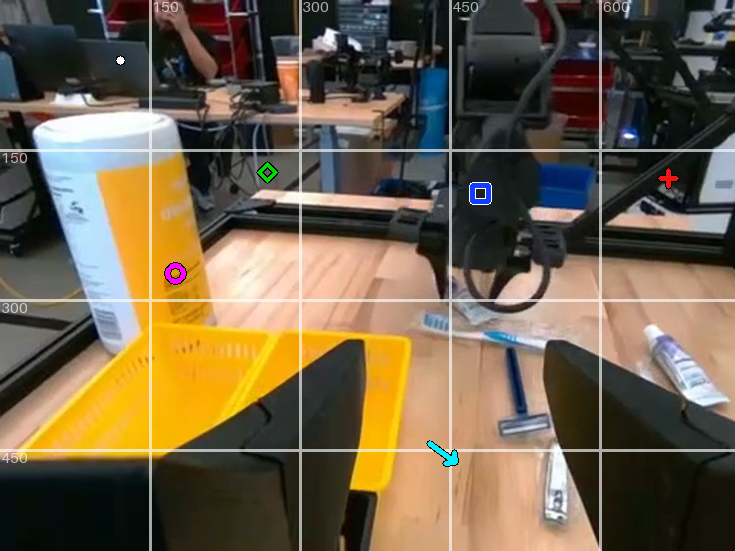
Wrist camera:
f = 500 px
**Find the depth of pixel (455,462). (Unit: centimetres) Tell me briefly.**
Roughly 36.3 cm from the viewpoint.

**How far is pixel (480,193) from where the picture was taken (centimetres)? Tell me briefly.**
39.0 cm.

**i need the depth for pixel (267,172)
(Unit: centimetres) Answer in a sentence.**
It's roughly 380.8 cm from the lens.

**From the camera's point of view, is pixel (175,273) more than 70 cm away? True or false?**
false

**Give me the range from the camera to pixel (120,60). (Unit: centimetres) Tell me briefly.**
Approximately 228.5 cm.

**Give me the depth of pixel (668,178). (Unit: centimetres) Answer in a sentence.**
It's roughly 60.8 cm from the lens.

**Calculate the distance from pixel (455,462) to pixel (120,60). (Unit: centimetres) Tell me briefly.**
Around 249.0 cm.

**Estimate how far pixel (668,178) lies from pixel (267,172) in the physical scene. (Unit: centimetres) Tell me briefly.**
Approximately 345.6 cm.

